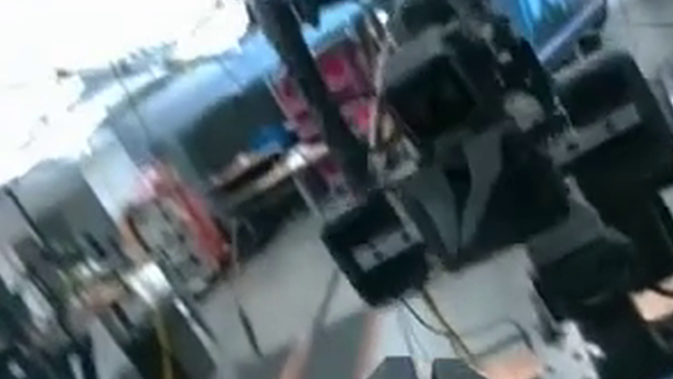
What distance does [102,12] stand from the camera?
163.86 inches

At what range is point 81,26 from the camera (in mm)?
4159

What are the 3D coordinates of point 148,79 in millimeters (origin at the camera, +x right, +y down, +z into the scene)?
(-1094, -632, 4437)

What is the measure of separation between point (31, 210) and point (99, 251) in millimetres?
444

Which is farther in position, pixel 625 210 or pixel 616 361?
pixel 625 210

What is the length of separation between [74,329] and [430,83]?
3.997 m

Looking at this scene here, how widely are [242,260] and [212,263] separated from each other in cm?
19.0

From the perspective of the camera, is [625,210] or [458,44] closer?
[458,44]

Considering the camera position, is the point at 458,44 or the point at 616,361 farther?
the point at 616,361

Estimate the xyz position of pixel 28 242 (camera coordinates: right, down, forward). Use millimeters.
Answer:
(-1748, 306, 4251)

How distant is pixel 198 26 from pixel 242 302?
65.92 inches

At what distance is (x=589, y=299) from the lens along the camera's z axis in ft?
2.065

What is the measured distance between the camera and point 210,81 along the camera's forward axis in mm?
4561

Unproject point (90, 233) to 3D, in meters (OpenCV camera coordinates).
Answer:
(-1.443, 0.263, 4.401)

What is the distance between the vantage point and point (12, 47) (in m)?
4.038

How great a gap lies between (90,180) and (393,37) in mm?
4207

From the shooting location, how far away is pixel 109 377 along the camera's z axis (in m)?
4.078

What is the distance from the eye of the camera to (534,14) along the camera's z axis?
1.038m

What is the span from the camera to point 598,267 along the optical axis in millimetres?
616

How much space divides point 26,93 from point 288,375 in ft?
7.044

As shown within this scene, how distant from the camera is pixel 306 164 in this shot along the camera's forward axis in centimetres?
482.2

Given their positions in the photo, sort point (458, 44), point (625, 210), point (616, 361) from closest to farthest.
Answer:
point (458, 44)
point (616, 361)
point (625, 210)

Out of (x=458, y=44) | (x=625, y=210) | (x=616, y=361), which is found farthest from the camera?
(x=625, y=210)
